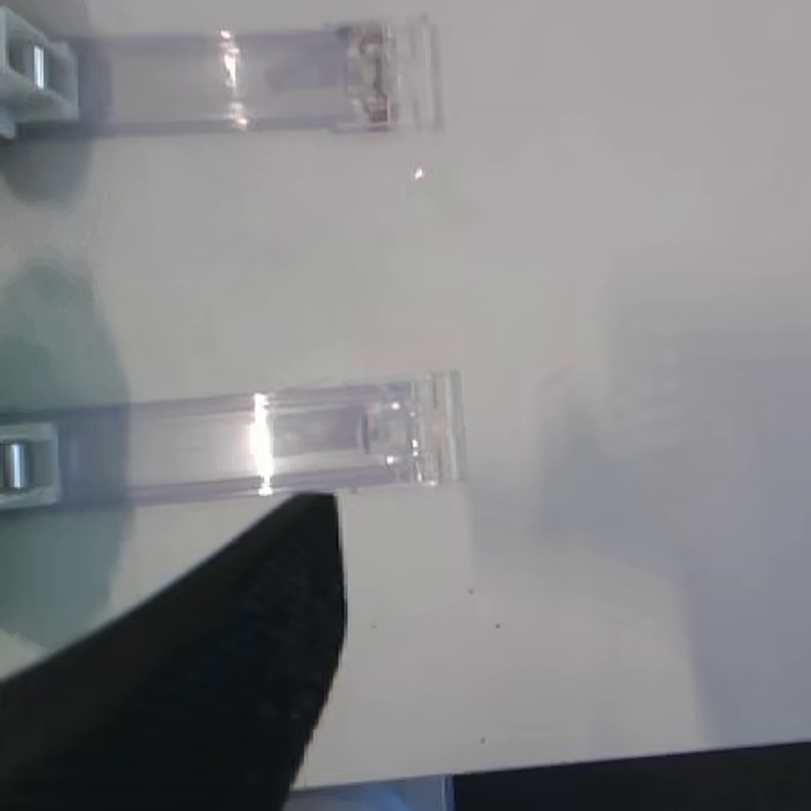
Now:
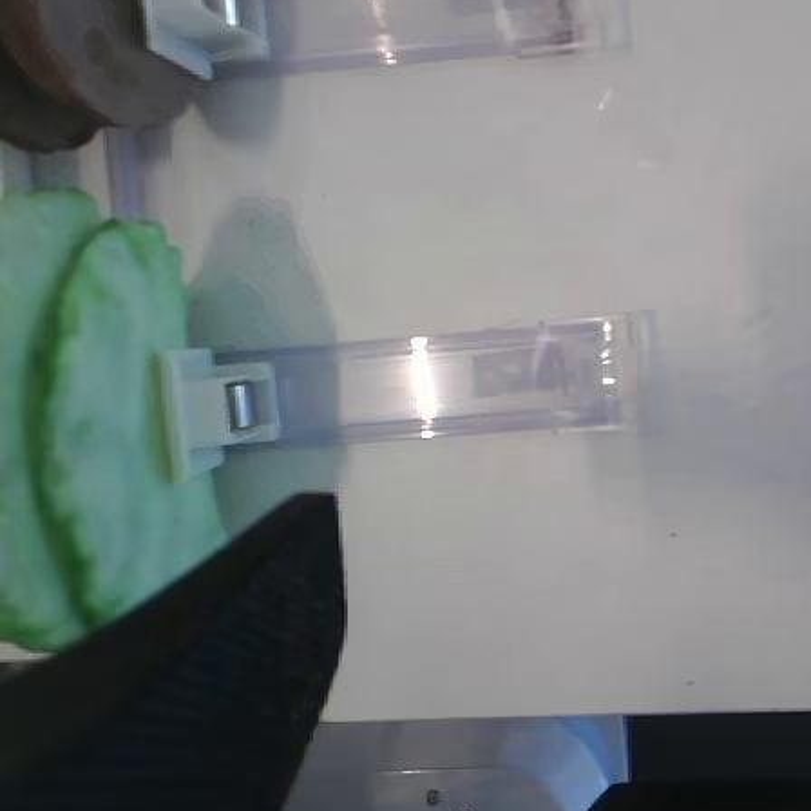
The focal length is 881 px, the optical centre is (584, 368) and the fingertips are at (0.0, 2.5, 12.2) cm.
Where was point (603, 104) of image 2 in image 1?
[414, 178]
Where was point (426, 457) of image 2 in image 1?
[220, 519]
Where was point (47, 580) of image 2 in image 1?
out of view
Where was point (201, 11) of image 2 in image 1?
[8, 73]
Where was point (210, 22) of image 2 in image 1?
[18, 84]
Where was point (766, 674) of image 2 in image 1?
[581, 724]
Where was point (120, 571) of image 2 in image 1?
out of view
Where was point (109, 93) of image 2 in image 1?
out of view
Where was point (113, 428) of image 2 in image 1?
out of view
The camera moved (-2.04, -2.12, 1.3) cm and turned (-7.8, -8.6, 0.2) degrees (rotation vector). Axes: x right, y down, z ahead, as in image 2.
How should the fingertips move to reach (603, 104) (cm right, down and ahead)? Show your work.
Match in image 1: (414, 178)
Lens distortion: small
Corrected for the turn = (414, 178) rotated by (7.8, 8.6, -0.2) degrees = (544, 53)
Disparity in x = 544 - 603 = -59 px
Pixels from centre = 544 - 584 = -40 px
Depth = (focal length * move right - pixels from centre * move ahead) / disparity = (881 * (-2.04) - (-40) * 1.3) / (-59) = (-1797.24 - (-52)) / (-59) = -1745.24 / (-59) = 29.6 cm
Right of the camera = (x - centre x) * depth / focal length = (603 - 584) * 29.6 / 881 = 0.6 cm
Down from the camera = (y - centre y) * depth / focal length = (104 - 368) * 29.6 / 881 = -8.9 cm
From the fingertips = (right, down, depth) - fingertips = (0.6, -8.9, 29.6) - (0.0, 2.5, 12.2) = (0.6, -11.4, 17.4) cm
Is that point where the fingertips would close? no
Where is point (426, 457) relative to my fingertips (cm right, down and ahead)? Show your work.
Match in image 1: (220, 519)
Lens distortion: small
Corrected for the turn = (220, 519) rotated by (7.8, 8.6, -0.2) degrees = (371, 394)
Disparity in y = 394 - 457 = -63 px
Pixels from centre = 394 - 368 = 26 px
Depth = (focal length * move down - pixels from centre * move ahead) / disparity = (881 * (-2.12) - 26 * 1.3) / (-63) = (-1867.72 - 33.8) / (-63) = -1901.52 / (-63) = 30.2 cm
Right of the camera = (x - centre x) * depth / focal length = (426 - 584) * 30.2 / 881 = -5.4 cm
Down from the camera = (y - centre y) * depth / focal length = (457 - 368) * 30.2 / 881 = 3.1 cm
From the fingertips = (right, down, depth) - fingertips = (-5.4, 3.1, 30.2) - (0.0, 2.5, 12.2) = (-5.4, 0.6, 18.0) cm
Is that point where the fingertips would close? no
